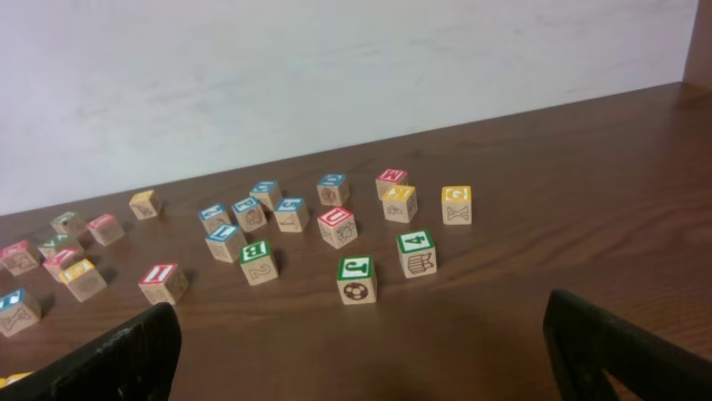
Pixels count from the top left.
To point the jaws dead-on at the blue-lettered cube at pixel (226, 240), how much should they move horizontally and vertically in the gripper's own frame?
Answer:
Left 139 mm, down 133 mm.
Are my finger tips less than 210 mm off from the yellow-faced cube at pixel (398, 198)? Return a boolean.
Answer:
False
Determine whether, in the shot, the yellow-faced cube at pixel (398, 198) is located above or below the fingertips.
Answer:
Above.
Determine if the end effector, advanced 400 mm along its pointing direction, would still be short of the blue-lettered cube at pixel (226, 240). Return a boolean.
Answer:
False
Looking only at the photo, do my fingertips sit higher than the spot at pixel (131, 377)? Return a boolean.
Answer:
True.
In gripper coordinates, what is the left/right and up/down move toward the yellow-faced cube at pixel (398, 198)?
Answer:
Right 49 mm, down 94 mm.
